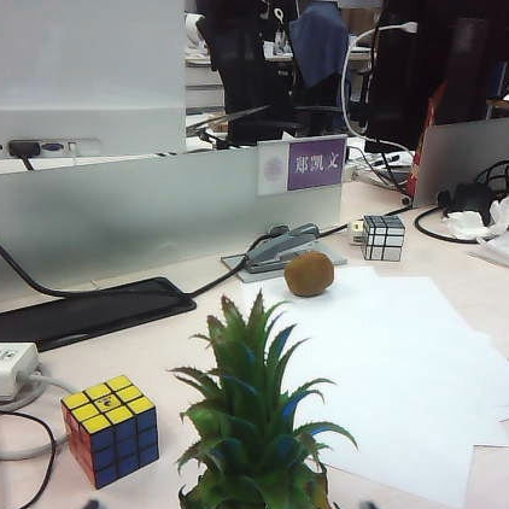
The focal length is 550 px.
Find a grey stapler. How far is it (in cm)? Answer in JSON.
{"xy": [280, 250], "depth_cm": 82.8}
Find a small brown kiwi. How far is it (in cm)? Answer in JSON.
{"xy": [310, 271], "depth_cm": 74.3}
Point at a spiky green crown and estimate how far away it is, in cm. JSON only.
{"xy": [253, 451], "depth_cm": 27.8}
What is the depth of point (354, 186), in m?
1.262
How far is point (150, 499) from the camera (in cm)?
44.1
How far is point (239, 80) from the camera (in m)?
2.470
